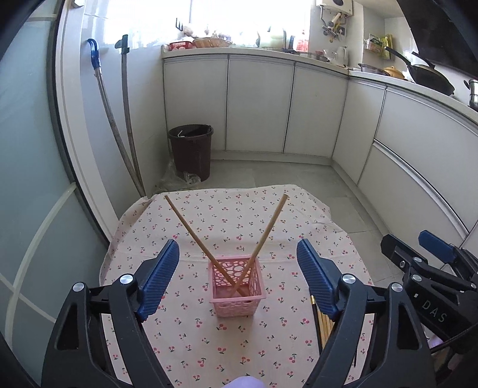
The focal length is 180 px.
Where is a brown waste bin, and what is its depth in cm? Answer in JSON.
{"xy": [191, 149], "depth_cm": 91.8}
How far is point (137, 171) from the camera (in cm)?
62.4
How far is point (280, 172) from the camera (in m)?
1.218
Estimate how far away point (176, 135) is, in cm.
100.6
